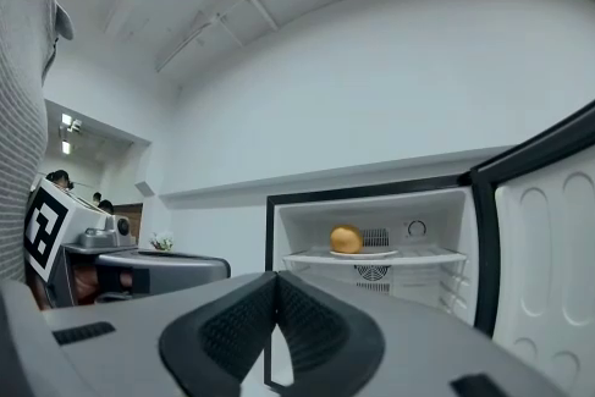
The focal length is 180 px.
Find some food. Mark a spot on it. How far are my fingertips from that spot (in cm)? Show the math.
Where the fingertips would meet: pixel (261, 270), depth ≈ 10.7 cm
Food: pixel (345, 238), depth ≈ 34.2 cm
Forward = object depth - fingertip depth = 34.2 - 10.7 = 23.5 cm
Right of the fingertips ≈ 15.0 cm
Down from the fingertips ≈ 5.6 cm
Distance = √(forward² + right² + down²) = √(23.5² + 15.0² + 5.6²) = 28.4 cm
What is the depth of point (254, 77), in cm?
159.3
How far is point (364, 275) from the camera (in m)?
0.438
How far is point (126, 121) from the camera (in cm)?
189.9
